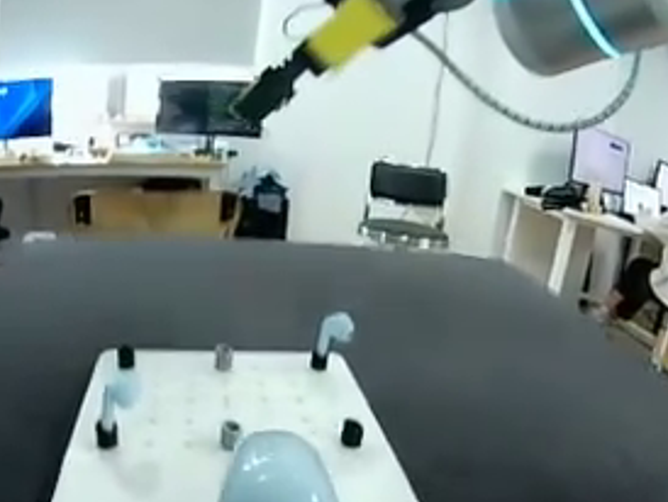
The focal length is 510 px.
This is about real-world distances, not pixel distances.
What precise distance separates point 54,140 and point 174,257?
2442 mm

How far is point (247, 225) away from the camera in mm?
2492

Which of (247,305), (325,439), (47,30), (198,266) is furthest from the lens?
(47,30)

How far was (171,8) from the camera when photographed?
2.530 metres

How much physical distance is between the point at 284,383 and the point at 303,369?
0.081 feet

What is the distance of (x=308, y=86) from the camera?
275.2 cm

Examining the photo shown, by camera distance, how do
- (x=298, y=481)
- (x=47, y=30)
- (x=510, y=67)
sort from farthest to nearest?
(x=510, y=67)
(x=47, y=30)
(x=298, y=481)

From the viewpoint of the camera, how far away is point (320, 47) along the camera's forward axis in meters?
0.234

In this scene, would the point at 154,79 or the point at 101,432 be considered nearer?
the point at 101,432

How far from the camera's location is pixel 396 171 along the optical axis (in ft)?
7.004

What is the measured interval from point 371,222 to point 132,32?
1731 millimetres

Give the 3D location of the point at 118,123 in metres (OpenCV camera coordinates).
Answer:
(-1.152, -0.753, 2.613)

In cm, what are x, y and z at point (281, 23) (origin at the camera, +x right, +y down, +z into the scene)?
(-25.2, -127.9, 264.9)

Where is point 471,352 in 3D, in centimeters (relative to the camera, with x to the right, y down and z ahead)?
(11.1, 7.7, 39.6)

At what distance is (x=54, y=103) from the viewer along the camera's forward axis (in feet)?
8.213

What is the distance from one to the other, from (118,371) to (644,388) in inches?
16.26

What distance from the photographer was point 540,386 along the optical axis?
1.156ft

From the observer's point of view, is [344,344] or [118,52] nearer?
[344,344]

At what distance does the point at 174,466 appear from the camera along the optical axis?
0.207m

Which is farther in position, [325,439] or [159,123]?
[159,123]

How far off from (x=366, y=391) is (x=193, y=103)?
2586mm

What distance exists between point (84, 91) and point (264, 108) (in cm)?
271.0

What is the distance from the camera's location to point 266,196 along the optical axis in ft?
8.359
